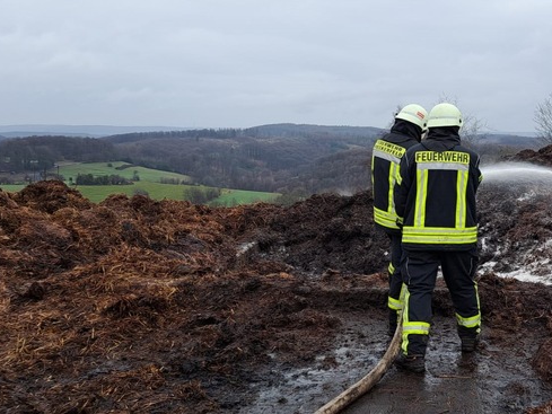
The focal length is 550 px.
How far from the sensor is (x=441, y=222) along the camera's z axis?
4289mm

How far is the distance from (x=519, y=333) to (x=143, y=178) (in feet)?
113

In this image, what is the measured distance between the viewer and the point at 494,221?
972cm

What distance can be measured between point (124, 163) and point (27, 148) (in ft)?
40.9

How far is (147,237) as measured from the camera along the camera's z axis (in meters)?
9.03

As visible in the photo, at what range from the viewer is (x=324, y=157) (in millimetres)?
63919

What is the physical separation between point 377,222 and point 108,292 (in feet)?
10.2

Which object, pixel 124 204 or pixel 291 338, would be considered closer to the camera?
pixel 291 338

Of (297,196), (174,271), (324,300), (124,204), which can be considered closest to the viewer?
(324,300)

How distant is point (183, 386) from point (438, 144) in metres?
2.73

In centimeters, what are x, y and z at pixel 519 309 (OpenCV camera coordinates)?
(253, 107, 562)

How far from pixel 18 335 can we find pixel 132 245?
360 centimetres

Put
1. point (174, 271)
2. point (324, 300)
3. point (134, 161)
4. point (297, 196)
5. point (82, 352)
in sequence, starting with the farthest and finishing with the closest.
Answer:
1. point (134, 161)
2. point (297, 196)
3. point (174, 271)
4. point (324, 300)
5. point (82, 352)

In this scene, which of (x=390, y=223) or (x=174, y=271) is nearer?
(x=390, y=223)

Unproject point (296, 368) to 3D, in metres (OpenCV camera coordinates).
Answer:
(0.17, 1.36, 4.60)

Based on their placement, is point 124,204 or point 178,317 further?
point 124,204

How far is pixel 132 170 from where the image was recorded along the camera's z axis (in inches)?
1665

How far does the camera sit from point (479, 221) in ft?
32.5

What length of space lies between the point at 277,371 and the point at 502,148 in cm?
3042

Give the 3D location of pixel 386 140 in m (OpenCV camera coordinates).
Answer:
(0.99, -0.60, 4.87)

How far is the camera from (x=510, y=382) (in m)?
4.16

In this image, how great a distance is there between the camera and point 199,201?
27.3m

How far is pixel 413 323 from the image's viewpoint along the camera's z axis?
4.37 meters
